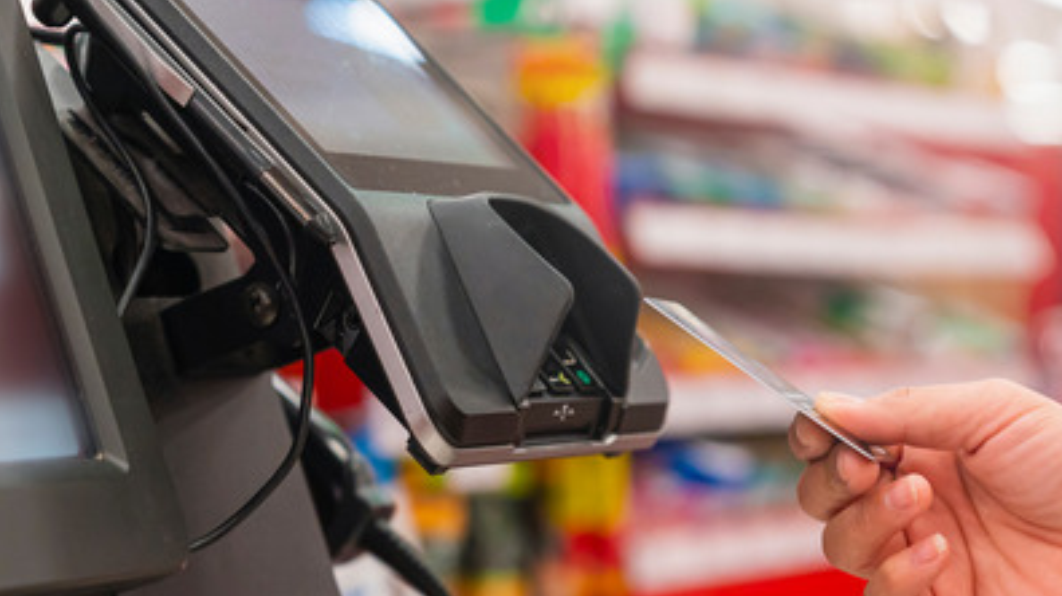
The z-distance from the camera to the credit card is 81cm.
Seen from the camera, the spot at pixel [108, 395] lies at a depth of 76cm.
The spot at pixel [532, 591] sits 187cm from the camera.
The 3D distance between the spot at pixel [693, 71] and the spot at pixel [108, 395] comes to 127cm.
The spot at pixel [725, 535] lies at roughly 205cm from the camera.
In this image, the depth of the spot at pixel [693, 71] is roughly 199cm.
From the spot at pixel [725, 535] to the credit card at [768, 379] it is 125cm.
